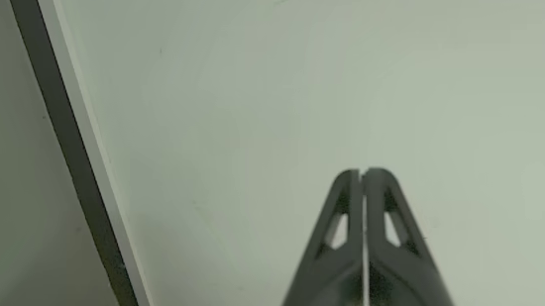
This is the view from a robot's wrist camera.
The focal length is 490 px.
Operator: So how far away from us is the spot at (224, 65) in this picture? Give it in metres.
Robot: Approx. 0.719 metres.
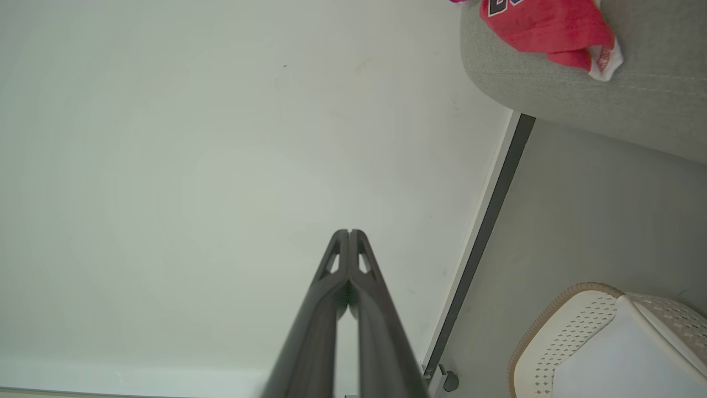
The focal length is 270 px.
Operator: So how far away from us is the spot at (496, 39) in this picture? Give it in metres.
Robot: Approx. 0.265 metres.
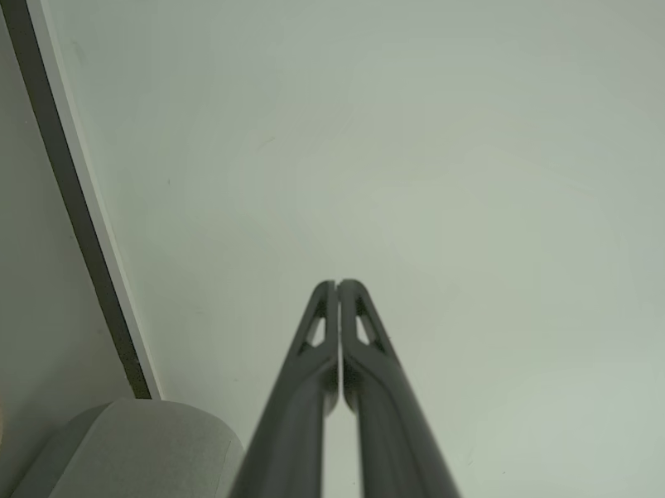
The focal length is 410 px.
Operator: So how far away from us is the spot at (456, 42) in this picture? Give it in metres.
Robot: Approx. 0.572 metres.
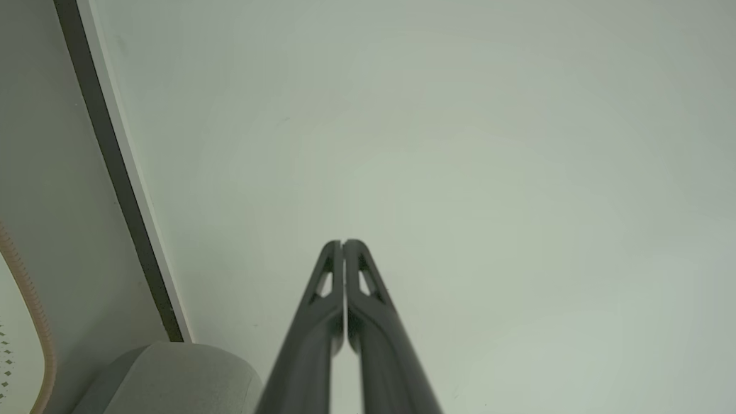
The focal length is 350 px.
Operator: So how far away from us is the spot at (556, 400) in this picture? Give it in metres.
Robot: Approx. 1.076 metres.
